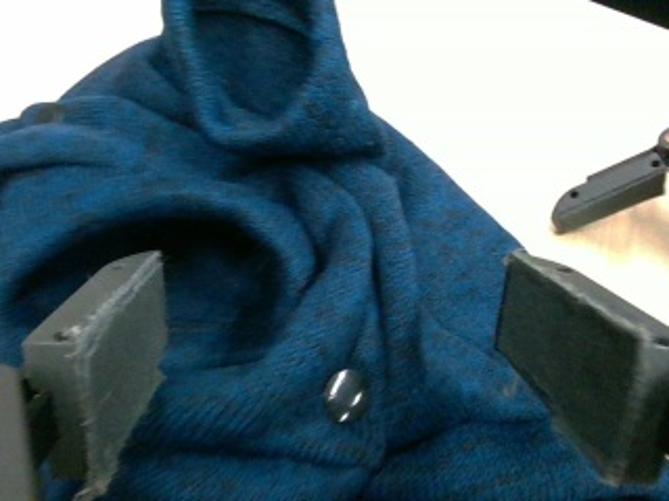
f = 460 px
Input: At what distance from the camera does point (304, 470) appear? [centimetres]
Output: The camera is 9.8 cm from point (304, 470).
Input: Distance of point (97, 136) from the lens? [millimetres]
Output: 130 mm, roughly.
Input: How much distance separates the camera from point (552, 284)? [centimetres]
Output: Roughly 8.5 cm.
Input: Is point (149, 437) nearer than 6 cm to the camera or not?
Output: no
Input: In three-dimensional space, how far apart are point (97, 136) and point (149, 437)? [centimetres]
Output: About 9.3 cm apart.
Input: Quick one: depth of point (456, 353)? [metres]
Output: About 0.133 m.
